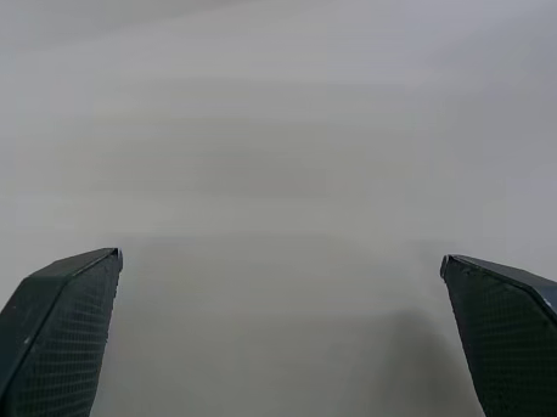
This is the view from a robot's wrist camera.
**Find the depth of the surface at (541, 323). Round it.**
3 inches.

**Find the depth of the surface at (314, 303). Round it.**
4 inches.

**Find the depth of the surface at (395, 327). Round it.**
4 inches.

**Find the depth of the surface at (501, 413). Round it.**
3 inches.

**Find the depth of the surface at (496, 338). Round it.**
3 inches.

**Find the depth of the surface at (498, 405). Round it.**
3 inches.

